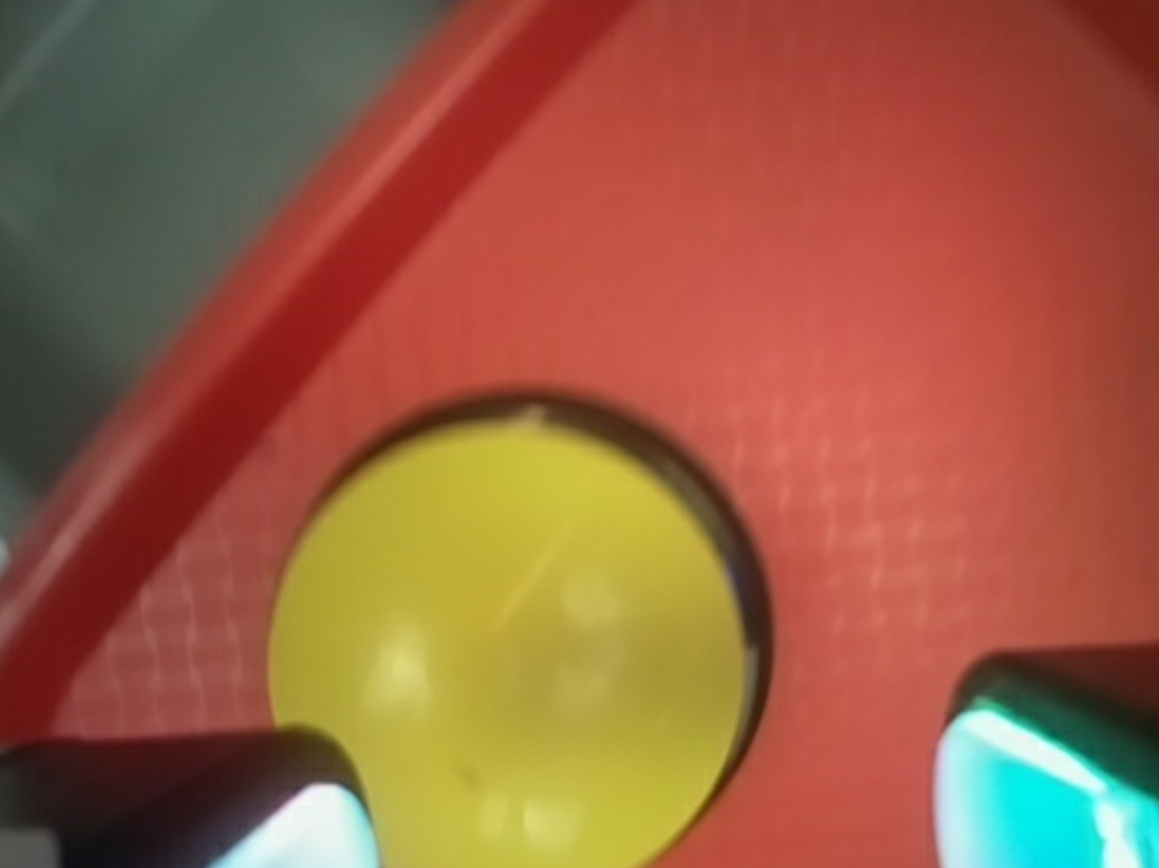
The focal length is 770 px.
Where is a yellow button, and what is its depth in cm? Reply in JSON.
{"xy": [513, 664], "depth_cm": 11.0}
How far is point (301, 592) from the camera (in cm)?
11.1
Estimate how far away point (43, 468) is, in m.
0.141
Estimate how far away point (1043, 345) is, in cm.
14.9
